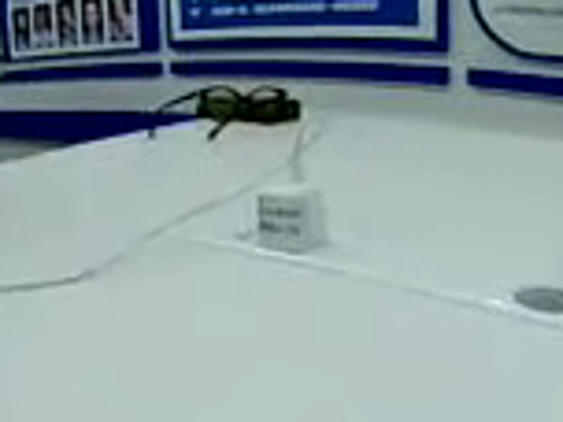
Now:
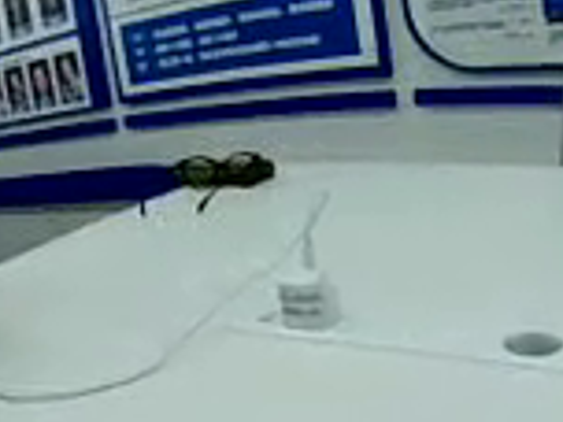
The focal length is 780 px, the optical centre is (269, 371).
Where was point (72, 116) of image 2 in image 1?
[118, 55]
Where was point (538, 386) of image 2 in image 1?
[544, 343]
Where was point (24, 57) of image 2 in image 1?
out of view
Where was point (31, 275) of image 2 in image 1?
[16, 179]
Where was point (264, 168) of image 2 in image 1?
[289, 108]
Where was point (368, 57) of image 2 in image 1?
[425, 30]
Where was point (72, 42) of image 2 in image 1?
out of view
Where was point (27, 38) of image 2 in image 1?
out of view
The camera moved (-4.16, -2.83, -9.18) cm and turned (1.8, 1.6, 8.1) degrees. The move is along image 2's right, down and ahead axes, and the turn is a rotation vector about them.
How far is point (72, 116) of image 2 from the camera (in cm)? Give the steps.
Match in image 1: (118, 55)
Lens distortion: too large to triangulate
Depth ≈ 313.5 cm
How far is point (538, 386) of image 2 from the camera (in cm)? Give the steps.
Match in image 1: (544, 343)
Lens distortion: too large to triangulate
Depth ≈ 44.8 cm
